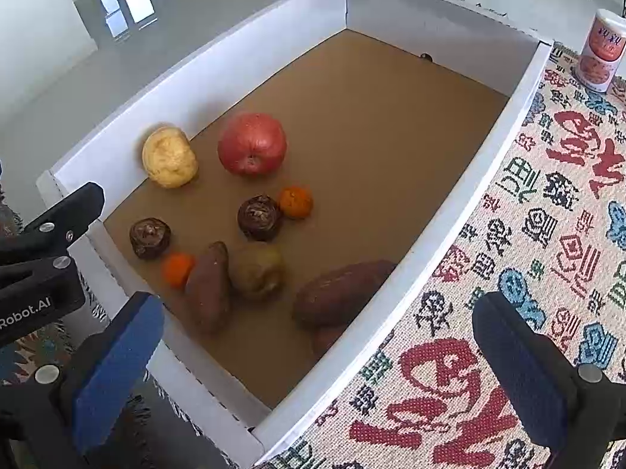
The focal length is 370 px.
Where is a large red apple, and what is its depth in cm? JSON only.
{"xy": [252, 144], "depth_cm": 33.0}
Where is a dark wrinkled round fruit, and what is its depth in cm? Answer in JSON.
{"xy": [260, 217], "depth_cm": 32.1}
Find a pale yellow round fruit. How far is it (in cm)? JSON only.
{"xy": [169, 156], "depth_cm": 32.9}
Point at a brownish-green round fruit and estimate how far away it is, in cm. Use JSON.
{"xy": [258, 271], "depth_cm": 28.3}
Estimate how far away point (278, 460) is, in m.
0.224
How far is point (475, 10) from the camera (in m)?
0.368
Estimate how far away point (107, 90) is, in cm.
139.0
